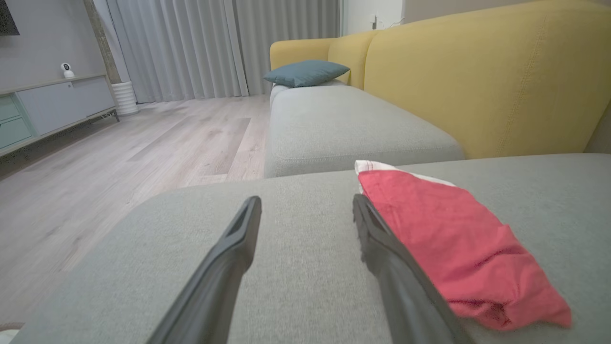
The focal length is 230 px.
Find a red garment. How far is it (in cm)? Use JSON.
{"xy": [487, 275], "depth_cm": 18.0}
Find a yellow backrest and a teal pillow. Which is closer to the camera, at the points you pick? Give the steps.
Yellow backrest: at (497, 70), depth ≈ 56.0 cm
Teal pillow: at (312, 72), depth ≈ 158.5 cm
Comparison: 56.0 < 158.5
Closer to the camera: yellow backrest
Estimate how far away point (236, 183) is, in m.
0.437
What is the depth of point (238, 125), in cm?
207.4
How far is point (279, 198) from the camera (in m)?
0.367
